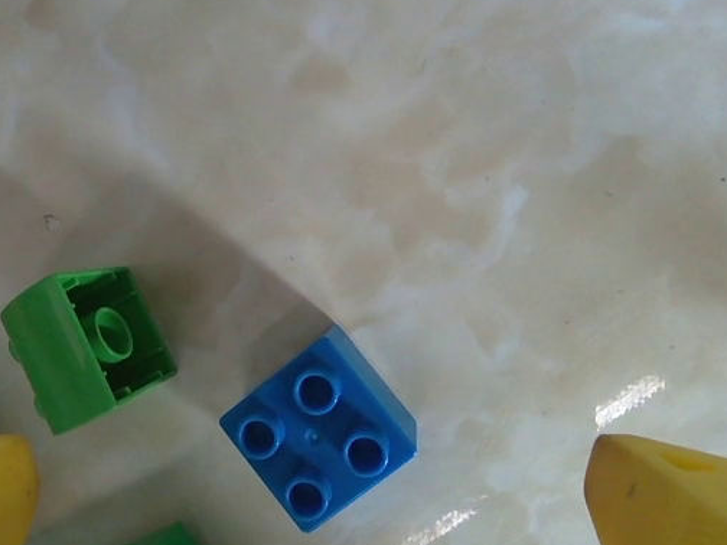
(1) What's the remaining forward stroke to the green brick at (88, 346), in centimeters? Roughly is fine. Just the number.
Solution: 3
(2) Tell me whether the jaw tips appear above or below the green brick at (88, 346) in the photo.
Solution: below
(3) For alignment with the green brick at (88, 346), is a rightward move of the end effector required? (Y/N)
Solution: N
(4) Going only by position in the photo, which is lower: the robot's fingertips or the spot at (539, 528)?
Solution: the spot at (539, 528)
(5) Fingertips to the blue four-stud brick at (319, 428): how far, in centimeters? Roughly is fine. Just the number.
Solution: 3
